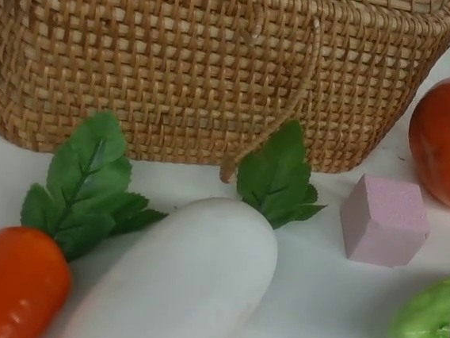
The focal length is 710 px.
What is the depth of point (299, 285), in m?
0.366
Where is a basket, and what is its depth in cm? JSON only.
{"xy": [178, 32], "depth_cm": 32.2}
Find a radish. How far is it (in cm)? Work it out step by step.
Location: (161, 316)
Edge pixels: (139, 240), (239, 330)
Span in pixels = √((239 - 139)² + (330 - 240)²) = 135 px
Real span ≈ 5.6 cm
Distance = focal length × real span / span in pixels = 710 × 5.6 / 135 = 29.5 cm
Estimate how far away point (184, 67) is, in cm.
33.8
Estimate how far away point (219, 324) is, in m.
0.289
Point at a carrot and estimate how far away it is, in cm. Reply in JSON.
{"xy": [2, 298], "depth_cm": 26.3}
